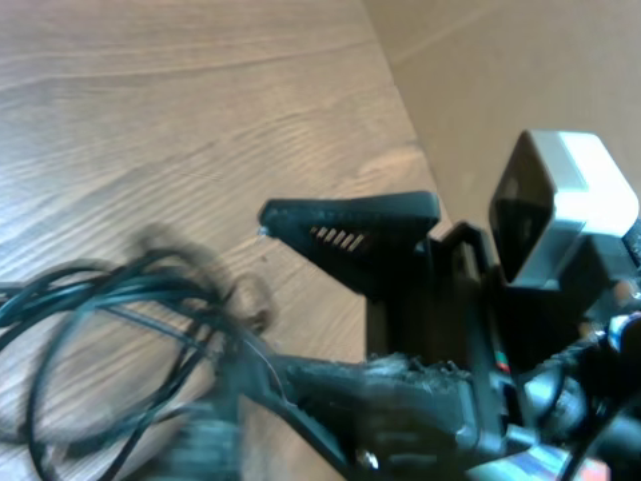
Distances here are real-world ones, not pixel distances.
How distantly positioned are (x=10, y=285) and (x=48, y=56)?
21.6 centimetres

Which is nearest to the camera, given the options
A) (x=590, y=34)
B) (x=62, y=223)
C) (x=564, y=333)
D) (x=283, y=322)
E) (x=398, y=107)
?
(x=564, y=333)

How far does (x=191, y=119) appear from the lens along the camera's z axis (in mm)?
500

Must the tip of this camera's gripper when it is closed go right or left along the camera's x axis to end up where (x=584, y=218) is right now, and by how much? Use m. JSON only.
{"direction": "right", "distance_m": 0.077}

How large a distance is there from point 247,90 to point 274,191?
140 mm

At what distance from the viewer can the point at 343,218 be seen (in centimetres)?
19.0

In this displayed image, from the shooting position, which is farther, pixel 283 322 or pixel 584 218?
pixel 283 322

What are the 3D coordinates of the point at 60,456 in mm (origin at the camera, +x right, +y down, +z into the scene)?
(-211, 175, 343)

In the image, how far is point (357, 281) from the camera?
220 millimetres

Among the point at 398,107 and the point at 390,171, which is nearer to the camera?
the point at 390,171

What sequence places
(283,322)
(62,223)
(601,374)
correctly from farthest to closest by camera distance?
(283,322), (62,223), (601,374)

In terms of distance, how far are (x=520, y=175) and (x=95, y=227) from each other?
0.37 meters

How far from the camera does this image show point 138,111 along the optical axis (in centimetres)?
45.3

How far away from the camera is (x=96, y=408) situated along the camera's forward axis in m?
0.37

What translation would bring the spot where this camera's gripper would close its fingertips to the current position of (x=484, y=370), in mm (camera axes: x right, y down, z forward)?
(59, 10, 52)

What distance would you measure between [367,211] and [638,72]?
70.3cm

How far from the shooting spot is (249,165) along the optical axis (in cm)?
55.1

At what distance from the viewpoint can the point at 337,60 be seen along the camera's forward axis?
742mm

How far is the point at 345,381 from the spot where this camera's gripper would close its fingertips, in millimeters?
43

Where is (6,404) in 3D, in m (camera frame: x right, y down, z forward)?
(-0.242, 0.126, 0.324)

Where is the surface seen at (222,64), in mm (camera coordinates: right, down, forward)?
(-126, -225, 552)

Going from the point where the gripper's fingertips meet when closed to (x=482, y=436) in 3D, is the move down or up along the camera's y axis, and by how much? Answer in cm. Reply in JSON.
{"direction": "down", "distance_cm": 2.5}

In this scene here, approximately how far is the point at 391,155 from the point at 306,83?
8.90 inches

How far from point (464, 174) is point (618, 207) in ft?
2.63

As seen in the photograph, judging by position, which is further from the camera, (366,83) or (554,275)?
(366,83)

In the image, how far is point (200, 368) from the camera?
0.45 m

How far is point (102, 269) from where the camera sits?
0.40 metres
